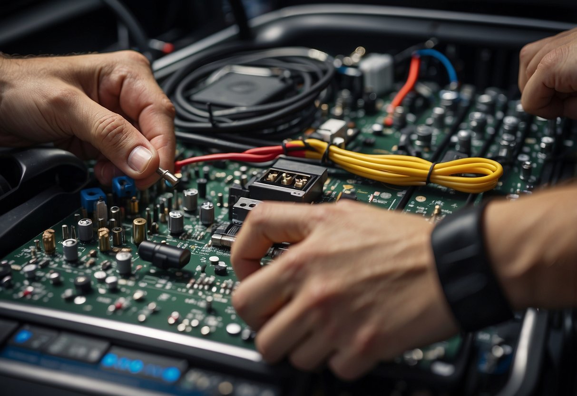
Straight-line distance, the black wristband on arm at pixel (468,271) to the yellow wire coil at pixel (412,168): 17.6 cm.
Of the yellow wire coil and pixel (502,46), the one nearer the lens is the yellow wire coil.
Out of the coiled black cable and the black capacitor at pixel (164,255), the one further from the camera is the coiled black cable.
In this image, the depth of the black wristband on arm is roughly 44.6 cm.
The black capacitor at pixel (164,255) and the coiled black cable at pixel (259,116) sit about 19.5 cm from each other.
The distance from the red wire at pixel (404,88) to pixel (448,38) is 8.2 cm.
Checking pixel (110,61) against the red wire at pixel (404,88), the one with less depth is pixel (110,61).
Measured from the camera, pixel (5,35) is 88.9 cm away.
